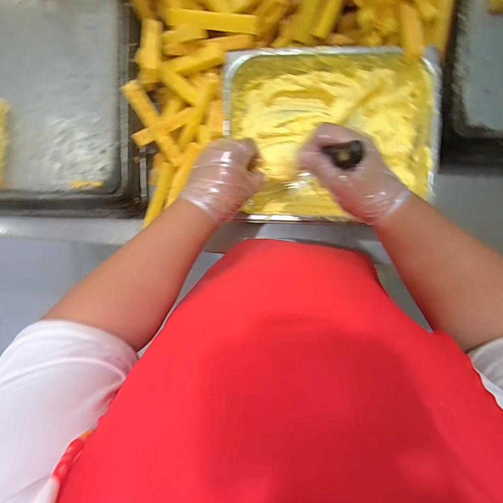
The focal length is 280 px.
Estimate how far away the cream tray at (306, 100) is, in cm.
44.8
